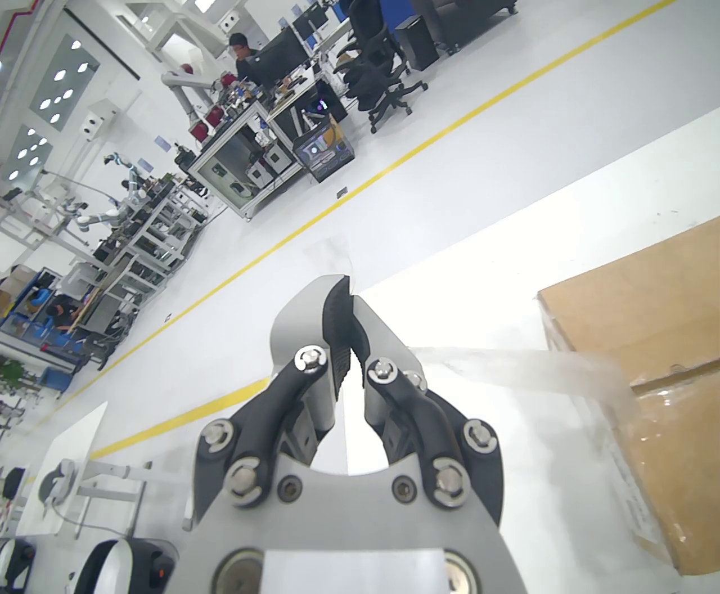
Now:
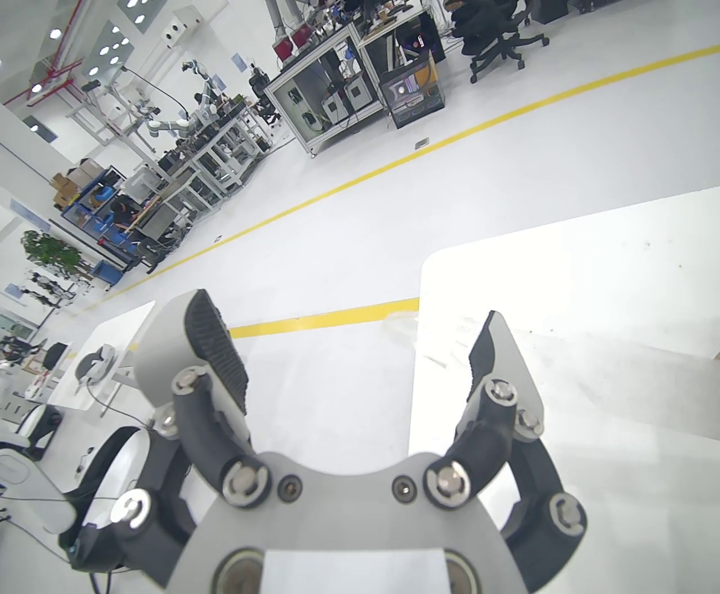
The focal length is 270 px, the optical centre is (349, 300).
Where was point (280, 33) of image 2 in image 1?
[193, 118]
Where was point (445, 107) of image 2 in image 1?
[355, 157]
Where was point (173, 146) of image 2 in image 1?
[107, 234]
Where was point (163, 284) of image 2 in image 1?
[117, 378]
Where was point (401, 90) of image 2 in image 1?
[314, 150]
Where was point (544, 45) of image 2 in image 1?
[424, 90]
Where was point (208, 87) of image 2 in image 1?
[133, 174]
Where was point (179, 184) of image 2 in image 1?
[118, 271]
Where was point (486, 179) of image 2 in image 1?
[401, 213]
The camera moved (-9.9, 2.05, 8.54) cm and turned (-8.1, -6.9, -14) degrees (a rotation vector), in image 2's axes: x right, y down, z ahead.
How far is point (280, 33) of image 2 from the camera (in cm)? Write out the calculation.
In image 1: (193, 118)
Lens distortion: too large to triangulate
Estimated depth: about 269.9 cm
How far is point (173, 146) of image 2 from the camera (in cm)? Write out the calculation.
In image 1: (107, 234)
Lens distortion: too large to triangulate
Estimated depth: about 440.8 cm
